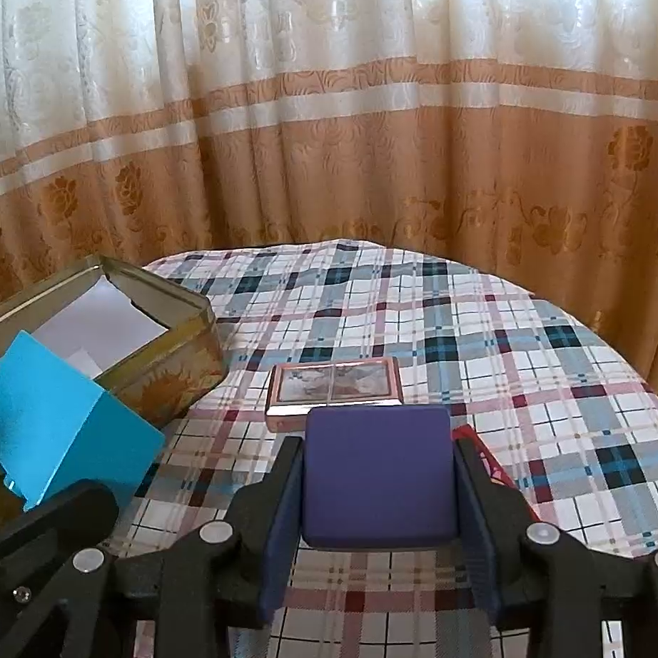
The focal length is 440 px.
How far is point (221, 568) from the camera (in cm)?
6.9
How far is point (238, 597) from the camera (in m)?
0.064
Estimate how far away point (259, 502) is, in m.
0.087
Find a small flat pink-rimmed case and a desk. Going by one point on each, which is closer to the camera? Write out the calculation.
Small flat pink-rimmed case: at (335, 387), depth ≈ 23.2 cm
Desk: at (514, 344), depth ≈ 26.6 cm
Depths: 23.2 < 26.6
Answer: small flat pink-rimmed case
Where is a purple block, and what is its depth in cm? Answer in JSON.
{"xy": [380, 476], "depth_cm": 10.6}
